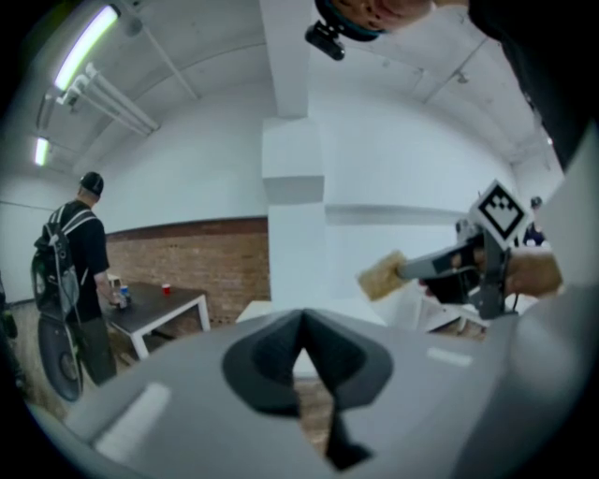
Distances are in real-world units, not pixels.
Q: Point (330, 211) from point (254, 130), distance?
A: 99.3 centimeters
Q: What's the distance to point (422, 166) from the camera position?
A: 101.2 centimeters
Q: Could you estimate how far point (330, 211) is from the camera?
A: 112.3 centimeters
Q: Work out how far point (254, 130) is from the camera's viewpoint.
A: 103.0 centimeters
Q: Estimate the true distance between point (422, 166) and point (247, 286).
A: 196.5 centimeters
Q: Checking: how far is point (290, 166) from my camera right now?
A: 81.2 centimeters
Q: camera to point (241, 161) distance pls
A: 101.6 centimeters
